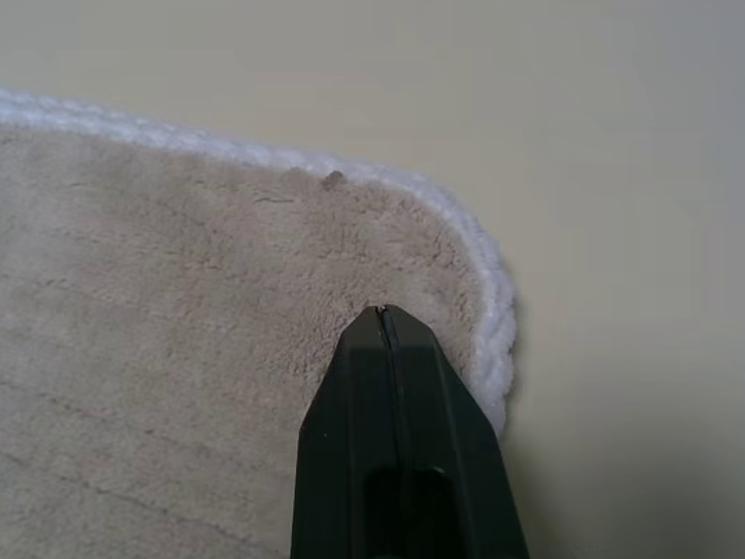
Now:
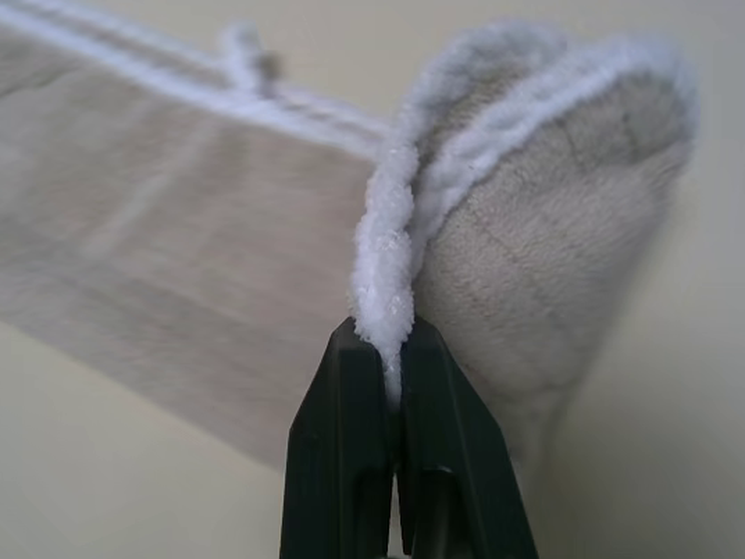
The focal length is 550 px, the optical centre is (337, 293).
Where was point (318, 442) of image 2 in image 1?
on the gripper
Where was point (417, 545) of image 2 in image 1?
on the gripper
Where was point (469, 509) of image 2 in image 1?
on the gripper
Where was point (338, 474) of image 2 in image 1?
on the gripper
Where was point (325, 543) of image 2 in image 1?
on the gripper
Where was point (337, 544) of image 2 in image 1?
on the gripper
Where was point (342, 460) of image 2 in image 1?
on the gripper
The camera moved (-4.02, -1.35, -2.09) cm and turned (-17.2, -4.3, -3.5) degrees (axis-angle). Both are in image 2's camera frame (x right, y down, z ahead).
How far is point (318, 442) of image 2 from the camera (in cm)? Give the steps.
In image 1: it moves with the camera, so can't triangulate
Depth ≈ 8.4 cm
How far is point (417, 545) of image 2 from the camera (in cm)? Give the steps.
In image 1: it moves with the camera, so can't triangulate
Depth ≈ 8.5 cm
